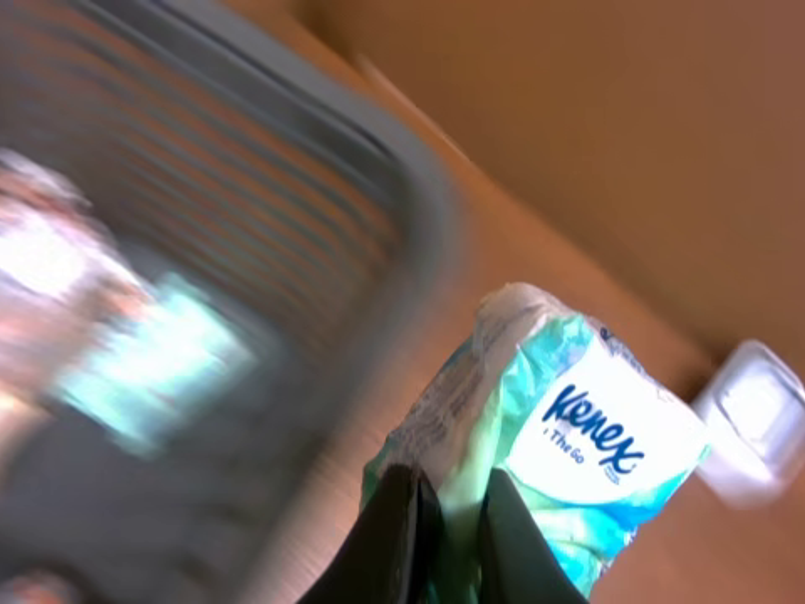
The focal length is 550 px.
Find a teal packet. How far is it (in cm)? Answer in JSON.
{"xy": [545, 408], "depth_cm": 9.2}
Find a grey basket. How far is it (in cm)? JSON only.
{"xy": [265, 190], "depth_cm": 54.9}
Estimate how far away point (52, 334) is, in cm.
36.1
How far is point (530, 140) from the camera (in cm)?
62.7
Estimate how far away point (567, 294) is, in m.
0.629
